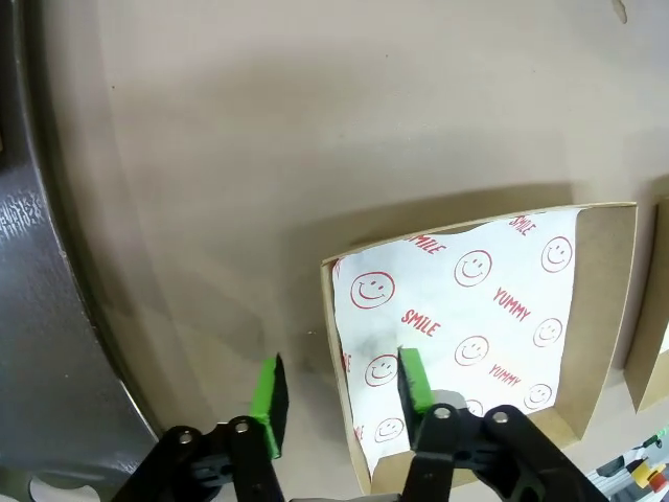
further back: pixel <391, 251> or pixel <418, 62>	pixel <391, 251>
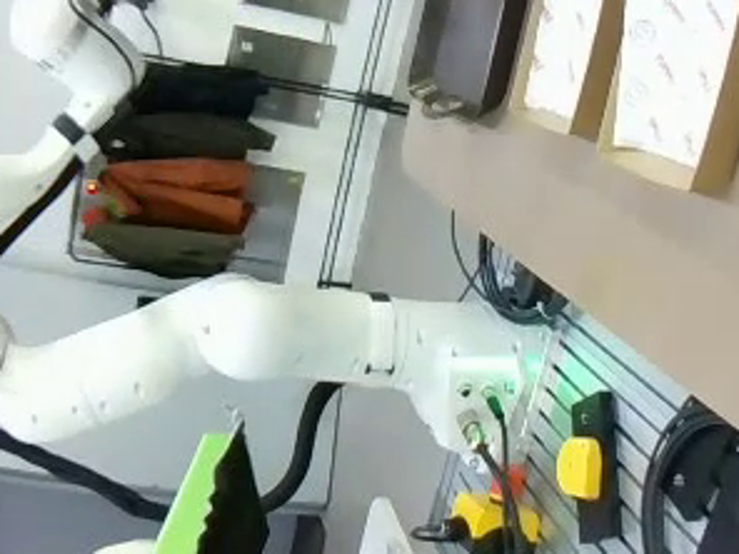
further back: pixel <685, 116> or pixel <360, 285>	pixel <360, 285>
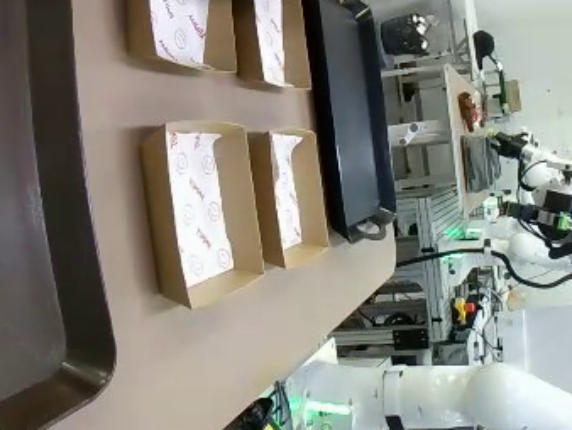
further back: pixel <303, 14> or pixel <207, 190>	pixel <303, 14>
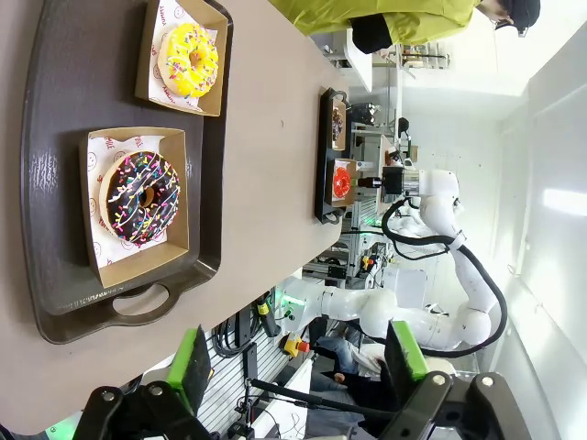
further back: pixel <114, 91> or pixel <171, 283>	pixel <171, 283>
